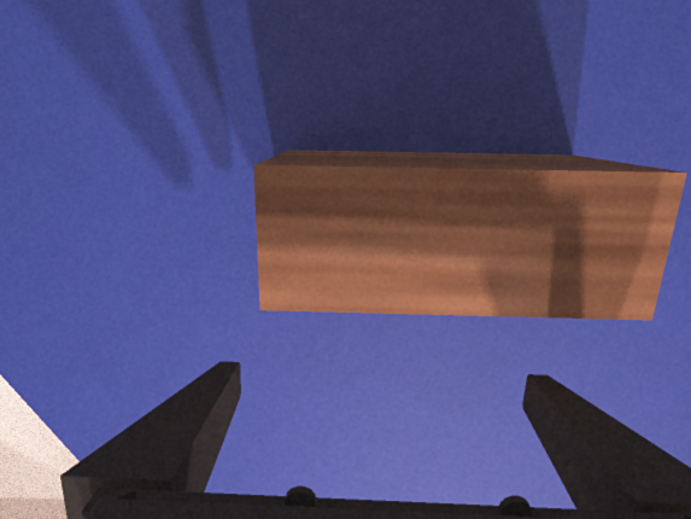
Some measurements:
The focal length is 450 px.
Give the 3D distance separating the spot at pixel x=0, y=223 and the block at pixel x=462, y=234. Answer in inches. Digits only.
6.2
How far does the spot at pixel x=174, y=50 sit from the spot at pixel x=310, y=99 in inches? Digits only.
1.8
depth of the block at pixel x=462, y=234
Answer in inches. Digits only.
3.9
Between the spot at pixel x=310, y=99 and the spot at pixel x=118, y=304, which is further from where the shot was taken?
spot at pixel x=118, y=304
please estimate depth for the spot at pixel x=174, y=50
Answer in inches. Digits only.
5.5
